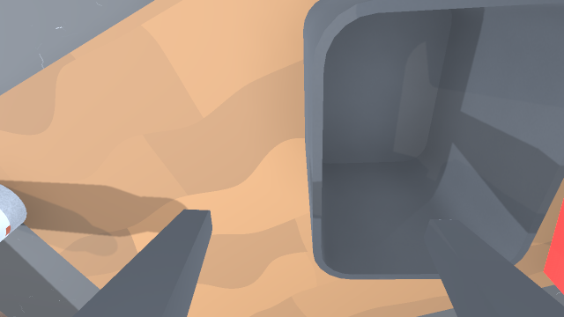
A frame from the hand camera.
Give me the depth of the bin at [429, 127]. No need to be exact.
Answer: 7 inches
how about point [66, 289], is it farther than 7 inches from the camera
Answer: Yep
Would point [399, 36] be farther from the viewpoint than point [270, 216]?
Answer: Nope
